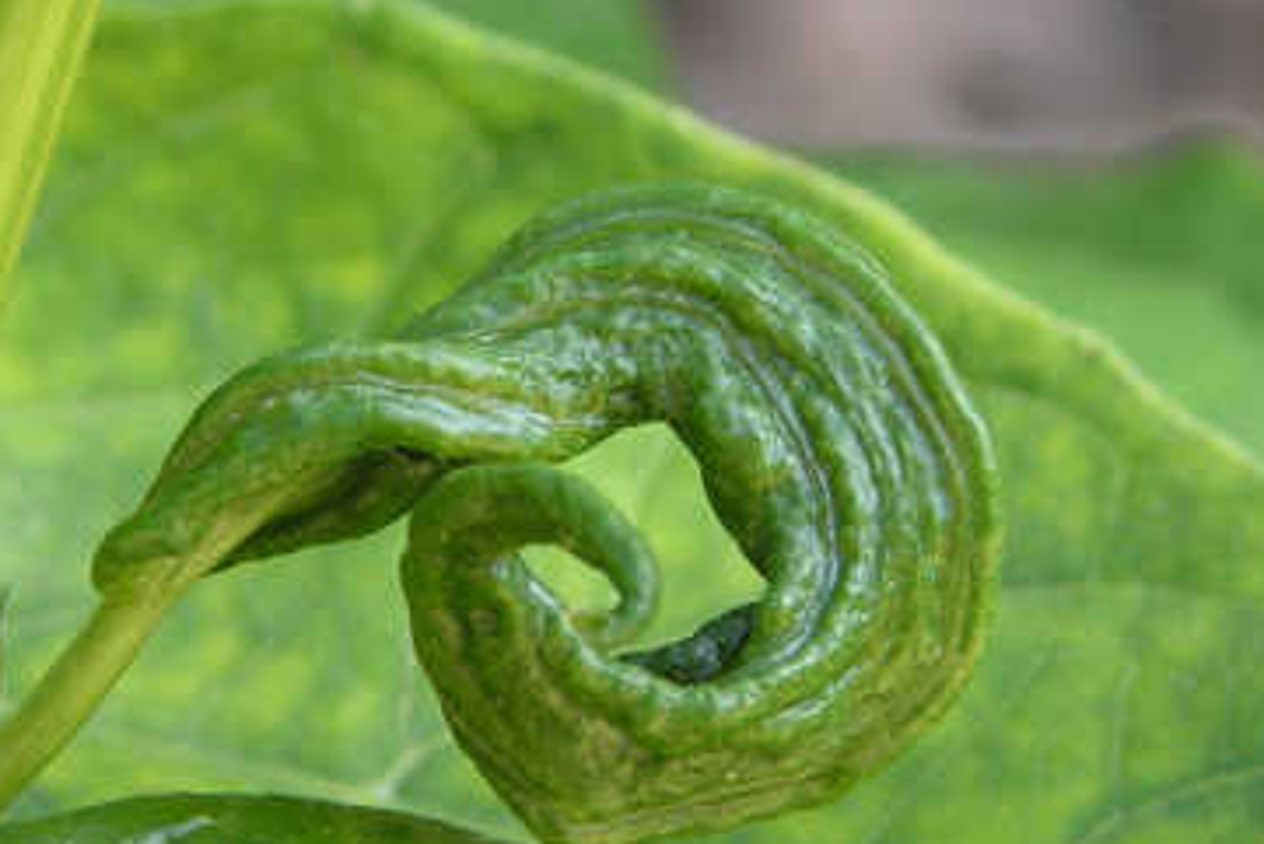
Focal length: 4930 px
deeper of the surface at <320, 75> and the curled leaf located at <565, 383>: The surface at <320, 75>.
further back: the surface at <817, 768> or the surface at <1241, 506>: The surface at <1241, 506>.
estimated depth of the surface at <358, 495>: 0.17 m.
point-to-point distance the surface at <1241, 506>–the surface at <817, 768>: 0.04 m.
Euclidean the surface at <358, 495>–the curled leaf located at <565, 383>: 0.01 m.
